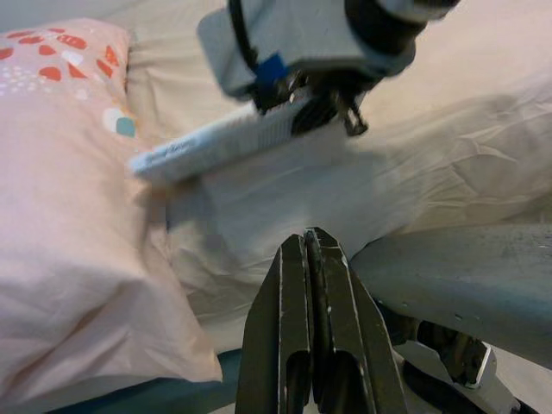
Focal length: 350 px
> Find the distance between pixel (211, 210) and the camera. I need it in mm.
Maybe 321 millimetres.
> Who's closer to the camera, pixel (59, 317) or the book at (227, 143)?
Pixel (59, 317).
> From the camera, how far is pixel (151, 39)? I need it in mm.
The depth is 649 millimetres.
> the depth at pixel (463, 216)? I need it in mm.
374 millimetres or so.
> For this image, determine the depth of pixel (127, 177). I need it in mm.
Estimated at 334 millimetres.
